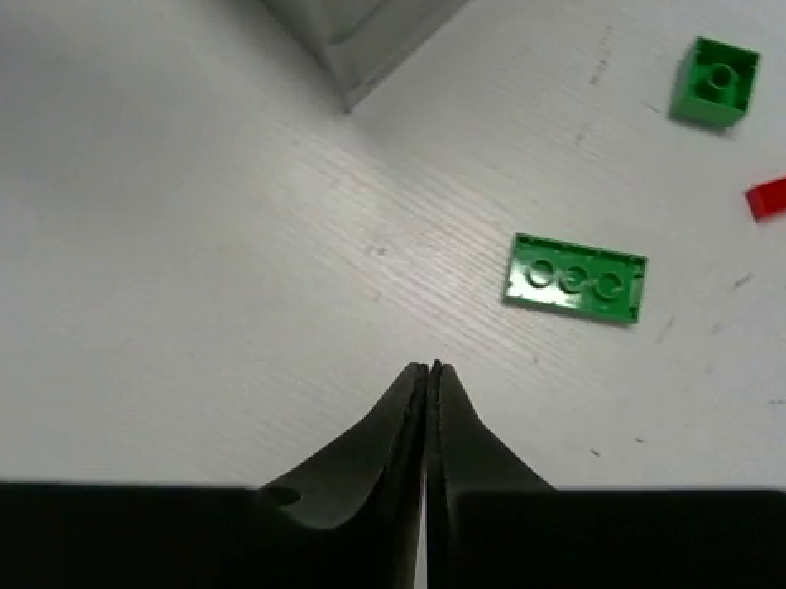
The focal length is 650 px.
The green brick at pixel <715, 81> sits 24.8 cm from the gripper's fingertips.
